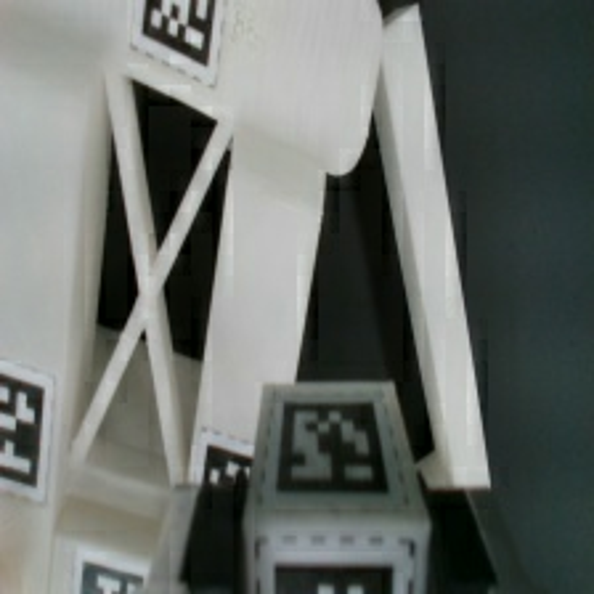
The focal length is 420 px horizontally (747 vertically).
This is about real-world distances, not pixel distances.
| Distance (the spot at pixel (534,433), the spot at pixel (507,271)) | 70 mm |
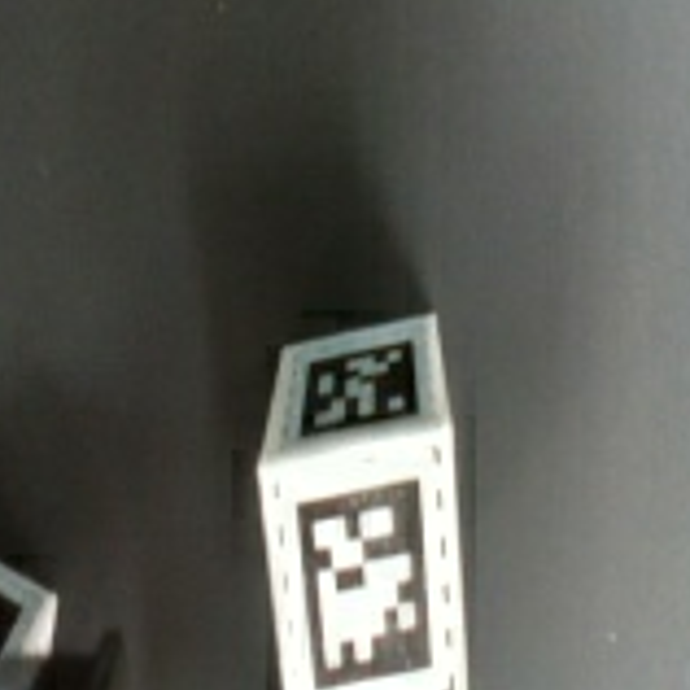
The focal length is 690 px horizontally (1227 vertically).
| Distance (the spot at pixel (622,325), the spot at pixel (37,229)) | 112 mm |
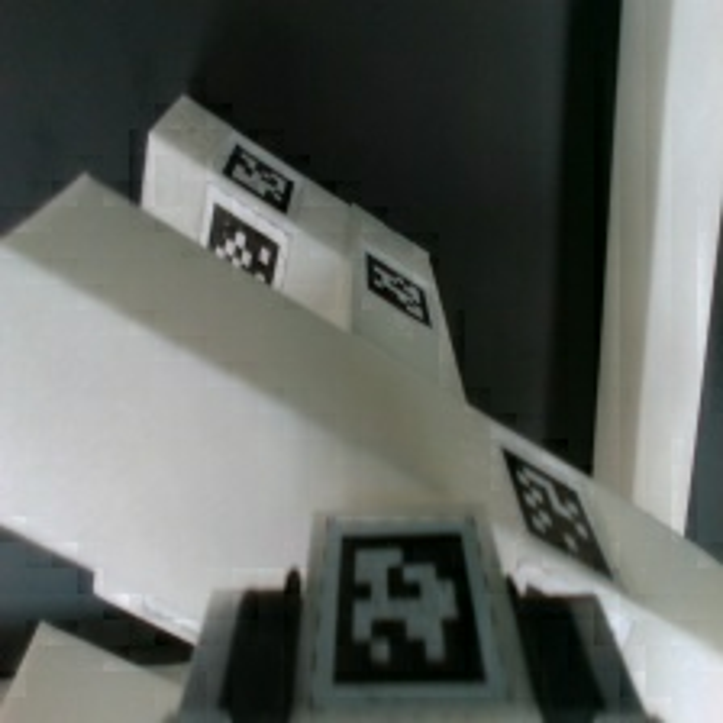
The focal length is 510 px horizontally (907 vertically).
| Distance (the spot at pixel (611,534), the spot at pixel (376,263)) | 79 mm |
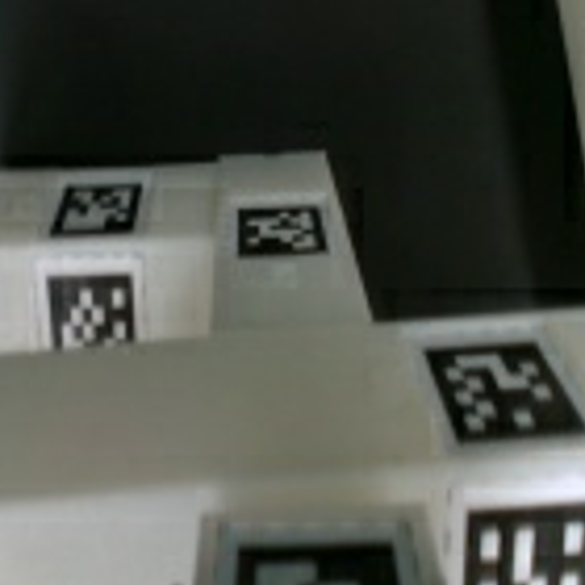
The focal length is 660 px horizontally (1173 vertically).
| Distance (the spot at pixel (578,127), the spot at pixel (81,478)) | 148 mm |
